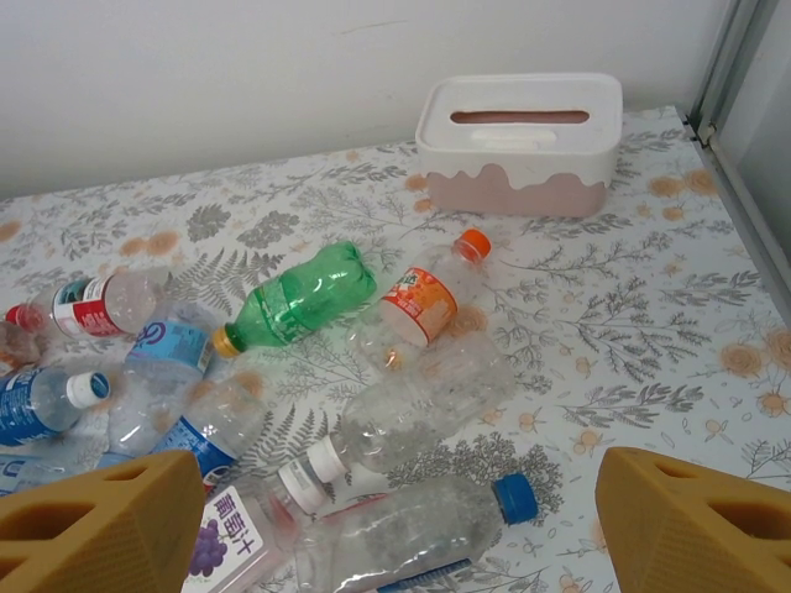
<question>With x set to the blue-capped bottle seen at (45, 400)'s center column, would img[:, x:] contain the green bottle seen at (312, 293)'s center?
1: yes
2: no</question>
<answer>1: yes</answer>
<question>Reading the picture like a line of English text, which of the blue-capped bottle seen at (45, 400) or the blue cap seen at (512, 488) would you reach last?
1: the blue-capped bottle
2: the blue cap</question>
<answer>2: the blue cap</answer>
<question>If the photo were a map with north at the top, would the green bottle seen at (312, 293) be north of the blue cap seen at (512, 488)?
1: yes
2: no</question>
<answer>1: yes</answer>
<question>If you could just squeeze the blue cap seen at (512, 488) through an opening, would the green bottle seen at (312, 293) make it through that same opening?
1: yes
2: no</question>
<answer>2: no</answer>
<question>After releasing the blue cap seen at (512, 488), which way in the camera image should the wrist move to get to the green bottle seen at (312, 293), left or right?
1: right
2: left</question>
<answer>2: left</answer>
